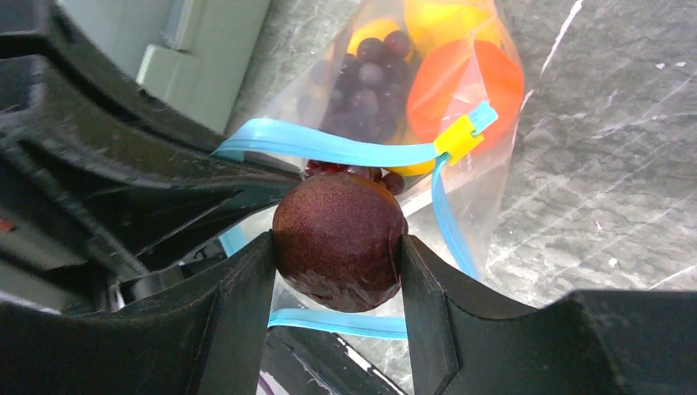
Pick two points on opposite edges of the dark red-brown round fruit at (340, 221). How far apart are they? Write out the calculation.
Real size: about 5.3 cm
Endpoints: (329, 307), (347, 173)
Size in pixels = sqrt((347 - 329)^2 + (307 - 173)^2) = 135 px
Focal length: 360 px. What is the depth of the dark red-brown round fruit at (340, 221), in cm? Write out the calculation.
Distance = focal length * real size / size in pixels = 360 * 5.3 / 135 = 14.1 cm
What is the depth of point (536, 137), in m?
0.292
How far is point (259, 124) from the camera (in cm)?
13.4
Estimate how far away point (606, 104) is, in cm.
26.6
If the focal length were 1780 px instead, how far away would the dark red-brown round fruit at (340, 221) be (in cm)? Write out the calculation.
Distance = focal length * real size / size in pixels = 1780 * 5.3 / 135 = 69.9 cm
